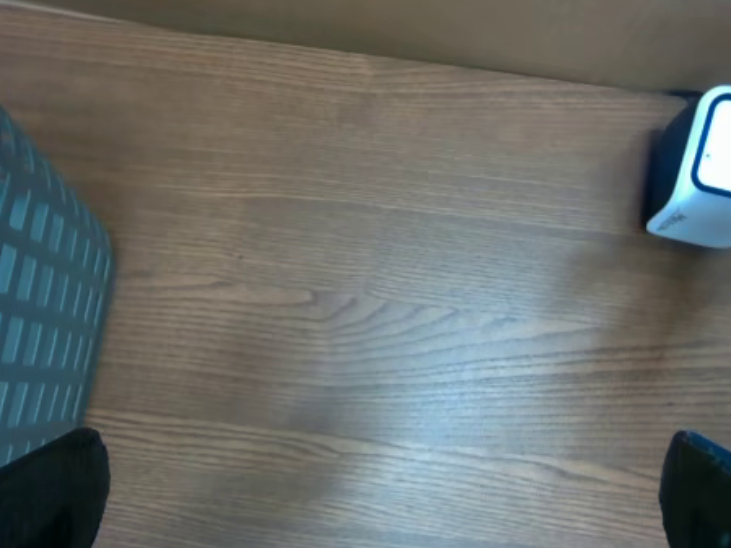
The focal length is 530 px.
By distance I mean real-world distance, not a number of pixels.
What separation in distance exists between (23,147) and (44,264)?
0.253 ft

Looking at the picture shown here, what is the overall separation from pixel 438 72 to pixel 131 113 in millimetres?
311

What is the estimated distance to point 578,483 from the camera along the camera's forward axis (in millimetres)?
448

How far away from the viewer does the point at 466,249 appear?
497 millimetres

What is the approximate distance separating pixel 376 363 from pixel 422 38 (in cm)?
31.9

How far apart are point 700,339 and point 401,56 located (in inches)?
15.87

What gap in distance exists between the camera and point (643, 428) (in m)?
0.461

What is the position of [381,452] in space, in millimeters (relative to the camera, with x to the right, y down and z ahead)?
(14, 153, 451)

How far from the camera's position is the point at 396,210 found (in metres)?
0.505

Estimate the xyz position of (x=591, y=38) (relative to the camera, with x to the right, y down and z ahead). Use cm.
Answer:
(21.3, -22.3, 48.9)

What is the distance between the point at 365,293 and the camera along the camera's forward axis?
485 mm

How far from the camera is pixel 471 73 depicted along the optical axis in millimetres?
544

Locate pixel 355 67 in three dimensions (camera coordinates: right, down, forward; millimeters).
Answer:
(-10, -213, 542)

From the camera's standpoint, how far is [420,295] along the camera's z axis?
19.11 inches

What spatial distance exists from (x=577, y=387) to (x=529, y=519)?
4.74 inches

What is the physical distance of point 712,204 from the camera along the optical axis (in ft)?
1.470

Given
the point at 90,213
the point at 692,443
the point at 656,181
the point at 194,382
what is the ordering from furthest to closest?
1. the point at 656,181
2. the point at 194,382
3. the point at 90,213
4. the point at 692,443

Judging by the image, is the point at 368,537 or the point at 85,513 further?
the point at 368,537

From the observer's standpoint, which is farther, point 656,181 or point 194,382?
point 656,181

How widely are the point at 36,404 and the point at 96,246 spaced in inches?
5.10

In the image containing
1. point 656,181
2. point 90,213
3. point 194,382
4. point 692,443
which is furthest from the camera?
point 656,181

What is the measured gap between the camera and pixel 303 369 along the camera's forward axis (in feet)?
1.530

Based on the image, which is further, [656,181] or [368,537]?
[656,181]
